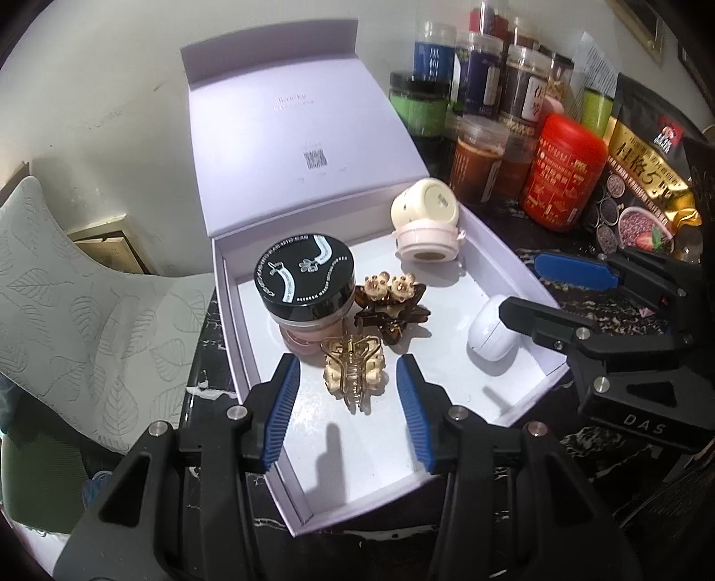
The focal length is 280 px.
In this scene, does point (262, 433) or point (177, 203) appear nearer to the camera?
point (262, 433)

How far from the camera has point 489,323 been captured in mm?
174

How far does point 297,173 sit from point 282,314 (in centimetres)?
13.9

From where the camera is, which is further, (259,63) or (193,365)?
(259,63)

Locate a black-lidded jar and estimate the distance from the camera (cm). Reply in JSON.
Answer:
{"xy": [305, 278], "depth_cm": 17.2}

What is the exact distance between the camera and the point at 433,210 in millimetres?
226

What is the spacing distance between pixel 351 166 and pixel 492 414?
0.25 metres

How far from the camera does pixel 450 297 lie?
0.24 m

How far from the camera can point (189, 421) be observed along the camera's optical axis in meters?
0.17

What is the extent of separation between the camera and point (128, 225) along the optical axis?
54.3 cm

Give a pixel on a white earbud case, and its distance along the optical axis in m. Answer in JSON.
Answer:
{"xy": [492, 331], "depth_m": 0.171}

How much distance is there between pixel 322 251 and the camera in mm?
188

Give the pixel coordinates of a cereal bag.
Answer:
[644, 179]

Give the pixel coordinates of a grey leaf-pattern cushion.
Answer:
(67, 322)

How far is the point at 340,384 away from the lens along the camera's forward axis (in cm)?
17.7

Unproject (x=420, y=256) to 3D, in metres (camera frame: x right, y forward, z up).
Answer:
(0.065, 0.246, 0.028)

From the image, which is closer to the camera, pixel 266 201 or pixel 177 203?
pixel 266 201

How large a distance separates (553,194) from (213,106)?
1.413 feet

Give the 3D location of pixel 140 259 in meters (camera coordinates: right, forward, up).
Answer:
(-0.620, 0.640, 0.079)

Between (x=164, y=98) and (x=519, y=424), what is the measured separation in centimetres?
67.7

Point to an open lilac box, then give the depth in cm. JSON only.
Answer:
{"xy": [497, 245], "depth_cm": 21.2}

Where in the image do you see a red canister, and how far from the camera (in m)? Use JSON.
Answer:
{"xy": [563, 172], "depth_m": 0.245}

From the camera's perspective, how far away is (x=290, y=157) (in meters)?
0.24
